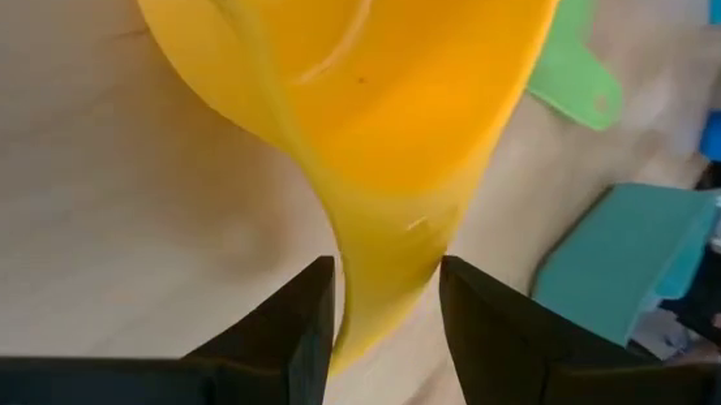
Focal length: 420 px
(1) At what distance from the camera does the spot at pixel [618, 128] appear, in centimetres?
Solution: 31.2 cm
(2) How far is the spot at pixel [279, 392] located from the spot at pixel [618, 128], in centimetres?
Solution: 33.5 cm
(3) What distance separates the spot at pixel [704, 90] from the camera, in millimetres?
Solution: 446 mm
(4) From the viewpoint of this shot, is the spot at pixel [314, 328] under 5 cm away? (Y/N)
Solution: N
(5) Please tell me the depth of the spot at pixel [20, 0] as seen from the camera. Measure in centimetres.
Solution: 6.8 cm
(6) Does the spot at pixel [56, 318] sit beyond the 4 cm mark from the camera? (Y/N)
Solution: Y
